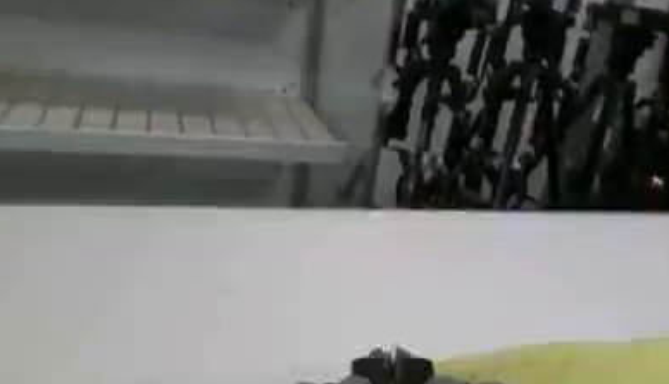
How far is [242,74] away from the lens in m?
1.380

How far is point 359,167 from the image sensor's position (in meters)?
1.067

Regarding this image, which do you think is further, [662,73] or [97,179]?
[662,73]

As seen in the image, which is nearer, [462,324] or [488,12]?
[462,324]

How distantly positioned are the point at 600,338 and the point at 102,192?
3.794 ft

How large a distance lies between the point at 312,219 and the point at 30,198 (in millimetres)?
937

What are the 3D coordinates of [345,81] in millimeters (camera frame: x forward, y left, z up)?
(1144, -23, 217)

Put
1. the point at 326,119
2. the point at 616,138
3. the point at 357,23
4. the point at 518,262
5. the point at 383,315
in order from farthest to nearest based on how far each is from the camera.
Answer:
the point at 616,138 → the point at 326,119 → the point at 357,23 → the point at 518,262 → the point at 383,315

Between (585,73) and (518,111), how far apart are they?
0.344 meters

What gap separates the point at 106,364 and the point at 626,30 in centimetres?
145.8

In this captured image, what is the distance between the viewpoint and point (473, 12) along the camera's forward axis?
1.158m

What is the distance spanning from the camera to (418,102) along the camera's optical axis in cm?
130.0

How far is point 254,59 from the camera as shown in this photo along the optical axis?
1.374 metres

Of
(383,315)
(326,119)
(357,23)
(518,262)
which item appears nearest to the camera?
(383,315)

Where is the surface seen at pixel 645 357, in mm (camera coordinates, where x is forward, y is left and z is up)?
(325, -186, -99)

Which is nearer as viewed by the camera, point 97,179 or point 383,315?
point 383,315

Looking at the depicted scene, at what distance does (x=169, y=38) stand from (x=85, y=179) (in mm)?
371

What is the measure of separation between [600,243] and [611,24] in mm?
1003

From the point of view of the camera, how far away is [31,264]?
1.522ft

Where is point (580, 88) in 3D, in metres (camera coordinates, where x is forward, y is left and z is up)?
(1.566, -0.681, 0.286)

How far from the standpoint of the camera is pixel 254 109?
4.120 ft

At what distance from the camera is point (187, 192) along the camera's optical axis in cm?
139.1

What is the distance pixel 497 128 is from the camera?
1.365 m
